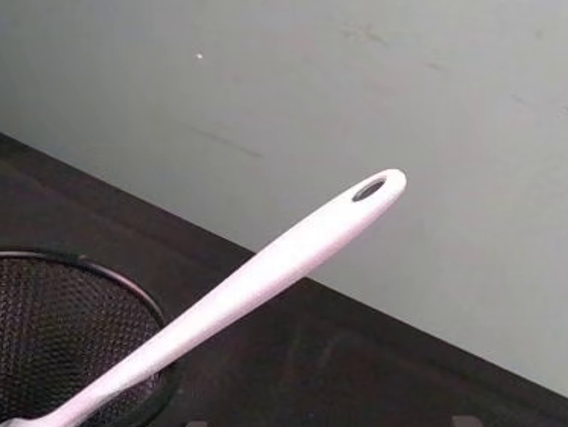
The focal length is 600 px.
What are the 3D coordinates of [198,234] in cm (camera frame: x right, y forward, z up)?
(-6.2, 44.0, -1.5)

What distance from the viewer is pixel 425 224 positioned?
71.8 cm

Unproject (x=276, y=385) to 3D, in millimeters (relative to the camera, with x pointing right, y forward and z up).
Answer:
(-4, 339, -97)

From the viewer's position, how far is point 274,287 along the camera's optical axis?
165mm

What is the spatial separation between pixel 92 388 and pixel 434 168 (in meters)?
0.571

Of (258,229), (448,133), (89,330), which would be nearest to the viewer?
(89,330)

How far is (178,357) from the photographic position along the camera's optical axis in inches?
6.88

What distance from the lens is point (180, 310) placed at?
1.209ft

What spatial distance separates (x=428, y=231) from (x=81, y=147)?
0.482 meters

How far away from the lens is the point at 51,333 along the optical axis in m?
0.218

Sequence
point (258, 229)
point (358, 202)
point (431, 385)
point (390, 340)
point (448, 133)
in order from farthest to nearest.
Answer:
1. point (258, 229)
2. point (448, 133)
3. point (390, 340)
4. point (431, 385)
5. point (358, 202)

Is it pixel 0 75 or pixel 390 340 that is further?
pixel 0 75

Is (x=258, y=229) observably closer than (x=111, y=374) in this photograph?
No

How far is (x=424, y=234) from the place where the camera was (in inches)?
28.45

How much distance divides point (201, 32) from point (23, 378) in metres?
0.569

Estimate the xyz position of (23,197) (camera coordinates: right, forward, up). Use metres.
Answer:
(-0.179, 0.414, 0.011)

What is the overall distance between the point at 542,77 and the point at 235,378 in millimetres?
475

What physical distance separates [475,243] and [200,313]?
1.943ft

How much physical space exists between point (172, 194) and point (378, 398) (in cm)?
52.3

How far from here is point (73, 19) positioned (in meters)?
0.767

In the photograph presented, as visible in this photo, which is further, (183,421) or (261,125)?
(261,125)

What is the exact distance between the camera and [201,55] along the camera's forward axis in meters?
0.730

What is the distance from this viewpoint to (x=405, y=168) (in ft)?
2.298
